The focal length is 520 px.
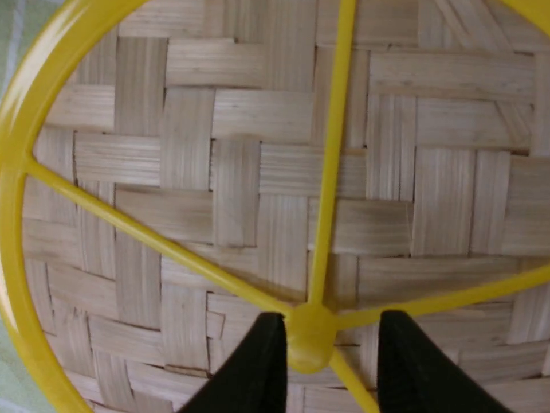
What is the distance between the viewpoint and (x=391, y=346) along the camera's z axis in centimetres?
9.9

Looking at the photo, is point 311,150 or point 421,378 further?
point 311,150

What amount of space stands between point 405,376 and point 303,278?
0.064 m

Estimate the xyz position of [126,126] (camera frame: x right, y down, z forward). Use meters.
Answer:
(-0.042, -0.023, 0.151)

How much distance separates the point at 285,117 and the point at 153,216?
49mm

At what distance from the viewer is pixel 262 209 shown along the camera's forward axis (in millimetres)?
147

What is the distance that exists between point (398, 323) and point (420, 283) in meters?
0.042

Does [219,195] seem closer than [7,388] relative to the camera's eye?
Yes

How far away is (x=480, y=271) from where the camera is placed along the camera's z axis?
143 millimetres

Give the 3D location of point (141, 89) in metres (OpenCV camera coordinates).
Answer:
(-0.037, -0.032, 0.148)

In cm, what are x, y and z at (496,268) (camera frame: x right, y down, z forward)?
(6.2, 1.7, 14.2)

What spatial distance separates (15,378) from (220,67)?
0.156 metres

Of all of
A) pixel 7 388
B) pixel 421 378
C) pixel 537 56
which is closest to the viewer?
pixel 421 378

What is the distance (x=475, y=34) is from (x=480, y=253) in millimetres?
59

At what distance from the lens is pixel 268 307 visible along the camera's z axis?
0.151 metres

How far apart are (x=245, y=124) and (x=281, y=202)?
2.3cm

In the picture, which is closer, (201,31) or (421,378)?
(421,378)

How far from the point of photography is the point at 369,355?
0.153m

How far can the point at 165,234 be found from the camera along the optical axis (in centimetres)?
15.5

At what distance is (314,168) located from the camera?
14.1 centimetres

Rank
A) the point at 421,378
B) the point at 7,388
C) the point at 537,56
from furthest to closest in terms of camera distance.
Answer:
the point at 7,388 → the point at 537,56 → the point at 421,378

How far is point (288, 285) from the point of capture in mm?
152

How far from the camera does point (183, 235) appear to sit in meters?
0.154
